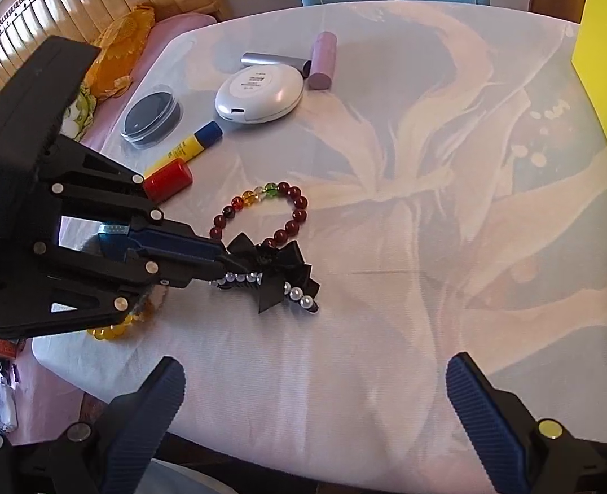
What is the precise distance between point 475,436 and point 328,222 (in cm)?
17.4

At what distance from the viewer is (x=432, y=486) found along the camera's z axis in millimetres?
150

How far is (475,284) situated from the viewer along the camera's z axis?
0.192m

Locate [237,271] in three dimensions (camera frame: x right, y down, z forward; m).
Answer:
(-0.040, 0.015, 0.209)

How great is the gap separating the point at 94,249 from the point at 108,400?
120mm

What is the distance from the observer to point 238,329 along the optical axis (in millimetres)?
221

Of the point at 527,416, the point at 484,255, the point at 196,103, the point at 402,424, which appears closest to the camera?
the point at 527,416

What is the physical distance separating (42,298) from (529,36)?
467 mm

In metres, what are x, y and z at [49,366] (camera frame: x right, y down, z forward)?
(-0.252, 0.113, 0.258)

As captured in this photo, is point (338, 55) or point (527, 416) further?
point (338, 55)

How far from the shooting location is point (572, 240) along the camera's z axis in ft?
0.598

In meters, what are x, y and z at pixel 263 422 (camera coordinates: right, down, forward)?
(-0.026, 0.107, 0.192)

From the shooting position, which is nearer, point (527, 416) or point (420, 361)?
point (527, 416)

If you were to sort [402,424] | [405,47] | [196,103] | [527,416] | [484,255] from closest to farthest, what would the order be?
[527,416] → [402,424] → [484,255] → [405,47] → [196,103]

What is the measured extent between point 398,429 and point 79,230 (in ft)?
1.146

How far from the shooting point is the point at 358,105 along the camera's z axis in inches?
10.83

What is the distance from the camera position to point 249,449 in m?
0.186

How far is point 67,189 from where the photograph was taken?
0.484 feet

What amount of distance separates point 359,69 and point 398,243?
0.186m

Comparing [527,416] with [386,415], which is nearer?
[527,416]

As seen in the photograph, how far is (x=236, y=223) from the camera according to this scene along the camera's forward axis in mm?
256

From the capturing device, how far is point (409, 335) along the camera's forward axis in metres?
0.191
